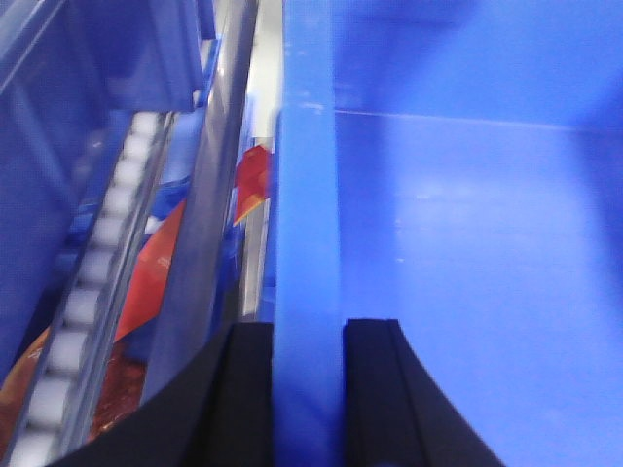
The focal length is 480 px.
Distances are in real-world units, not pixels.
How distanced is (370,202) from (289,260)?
0.20 meters

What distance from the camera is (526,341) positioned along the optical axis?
0.923 feet

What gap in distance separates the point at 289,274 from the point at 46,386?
0.30 metres

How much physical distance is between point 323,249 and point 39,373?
319 mm

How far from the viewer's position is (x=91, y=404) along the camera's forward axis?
1.183 ft

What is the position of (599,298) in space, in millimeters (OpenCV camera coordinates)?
(189, 55, 306)

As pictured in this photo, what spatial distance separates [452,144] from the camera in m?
0.33

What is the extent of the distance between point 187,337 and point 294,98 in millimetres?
232

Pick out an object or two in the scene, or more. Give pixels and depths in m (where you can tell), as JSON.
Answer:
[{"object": "red-orange sheet", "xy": [250, 180]}, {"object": "steel rail", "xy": [209, 194], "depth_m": 0.418}, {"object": "blue bin", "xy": [467, 244], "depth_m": 0.301}]

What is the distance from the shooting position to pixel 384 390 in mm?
87

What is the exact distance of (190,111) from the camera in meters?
0.52

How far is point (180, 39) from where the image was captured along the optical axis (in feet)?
1.39

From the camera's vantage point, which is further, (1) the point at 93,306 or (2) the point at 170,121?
(2) the point at 170,121

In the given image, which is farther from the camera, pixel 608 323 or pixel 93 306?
pixel 93 306

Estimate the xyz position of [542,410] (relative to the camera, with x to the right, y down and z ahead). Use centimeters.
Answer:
(13.0, 10.7, 26.0)

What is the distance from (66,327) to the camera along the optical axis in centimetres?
36.6

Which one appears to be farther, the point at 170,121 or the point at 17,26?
the point at 170,121

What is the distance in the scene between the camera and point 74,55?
1.229 ft
